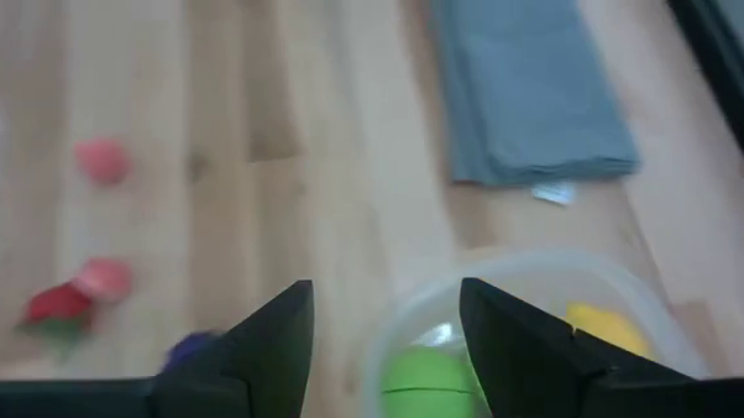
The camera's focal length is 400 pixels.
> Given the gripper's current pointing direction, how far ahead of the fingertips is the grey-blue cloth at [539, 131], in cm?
19.0 centimetres
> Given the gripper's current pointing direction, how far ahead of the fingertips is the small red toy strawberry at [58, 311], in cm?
9.9 centimetres
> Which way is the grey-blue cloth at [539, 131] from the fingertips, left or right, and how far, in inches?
4.8 inches to the right
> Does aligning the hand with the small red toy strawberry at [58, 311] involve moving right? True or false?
false
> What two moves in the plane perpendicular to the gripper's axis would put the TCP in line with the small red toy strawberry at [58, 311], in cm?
17.7 centimetres to the left, then 7.0 centimetres down
